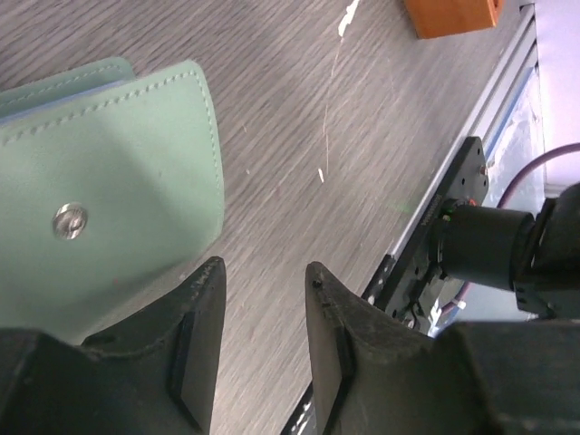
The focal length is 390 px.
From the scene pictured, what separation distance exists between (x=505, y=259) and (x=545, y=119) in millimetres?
370

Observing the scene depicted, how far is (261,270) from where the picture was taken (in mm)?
198

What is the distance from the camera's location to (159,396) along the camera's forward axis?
61mm

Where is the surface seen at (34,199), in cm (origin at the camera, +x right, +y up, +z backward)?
(-5.8, 0.4, -8.6)

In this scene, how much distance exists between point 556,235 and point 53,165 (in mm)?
285

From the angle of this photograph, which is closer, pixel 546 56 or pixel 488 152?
pixel 488 152

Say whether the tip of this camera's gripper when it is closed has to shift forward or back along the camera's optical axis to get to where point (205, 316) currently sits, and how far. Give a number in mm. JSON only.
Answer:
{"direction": "back", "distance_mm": 49}

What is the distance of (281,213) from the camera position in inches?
8.01

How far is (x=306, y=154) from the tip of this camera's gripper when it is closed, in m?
0.08

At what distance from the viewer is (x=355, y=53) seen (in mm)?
231

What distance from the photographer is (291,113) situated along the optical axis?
199 mm

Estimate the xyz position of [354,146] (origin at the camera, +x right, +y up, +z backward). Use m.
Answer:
(0.039, 0.044, -0.243)

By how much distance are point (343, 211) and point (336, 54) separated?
0.09 m

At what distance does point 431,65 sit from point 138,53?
236mm

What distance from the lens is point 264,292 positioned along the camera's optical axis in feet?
0.66

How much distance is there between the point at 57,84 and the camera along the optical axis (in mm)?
119

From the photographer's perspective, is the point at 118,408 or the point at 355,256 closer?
the point at 118,408

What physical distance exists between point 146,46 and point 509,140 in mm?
429

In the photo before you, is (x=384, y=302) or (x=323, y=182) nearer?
(x=323, y=182)

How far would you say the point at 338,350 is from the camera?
0.07m

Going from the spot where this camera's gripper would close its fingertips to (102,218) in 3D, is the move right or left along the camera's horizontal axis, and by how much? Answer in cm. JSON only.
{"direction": "left", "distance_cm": 4.0}

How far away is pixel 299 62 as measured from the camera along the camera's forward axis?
198 mm

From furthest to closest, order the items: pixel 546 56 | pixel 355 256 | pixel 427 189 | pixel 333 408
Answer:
pixel 546 56, pixel 427 189, pixel 355 256, pixel 333 408

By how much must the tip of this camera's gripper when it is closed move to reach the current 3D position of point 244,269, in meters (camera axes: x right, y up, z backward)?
(-0.012, -0.007, -0.041)

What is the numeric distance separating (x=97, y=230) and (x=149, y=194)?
1.8cm

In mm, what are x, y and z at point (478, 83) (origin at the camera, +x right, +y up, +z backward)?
(177, 125, -375)

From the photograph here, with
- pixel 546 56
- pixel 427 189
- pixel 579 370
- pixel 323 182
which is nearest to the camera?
pixel 579 370
